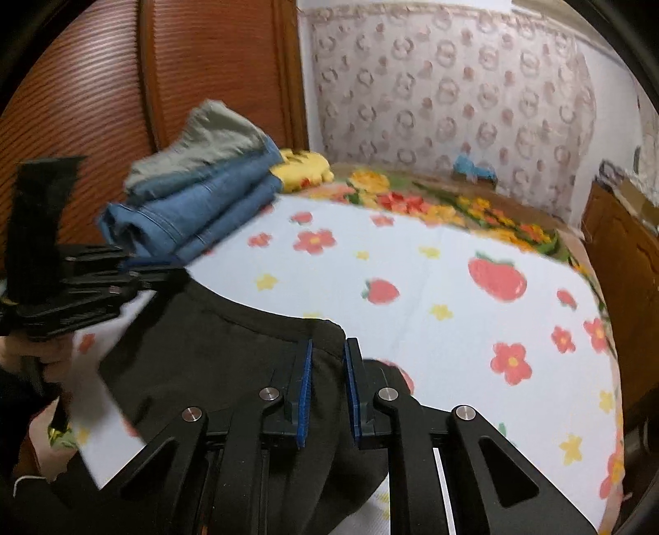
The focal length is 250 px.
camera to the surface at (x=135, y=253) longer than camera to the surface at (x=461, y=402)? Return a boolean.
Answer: True
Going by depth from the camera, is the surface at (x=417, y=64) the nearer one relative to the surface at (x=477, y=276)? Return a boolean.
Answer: False
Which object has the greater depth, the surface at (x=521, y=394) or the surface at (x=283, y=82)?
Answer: I'd go with the surface at (x=283, y=82).
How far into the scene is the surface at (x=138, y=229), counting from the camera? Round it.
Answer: Roughly 24 cm from the viewpoint.
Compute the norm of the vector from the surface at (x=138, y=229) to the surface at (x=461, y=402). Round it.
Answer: It's about 35 cm.
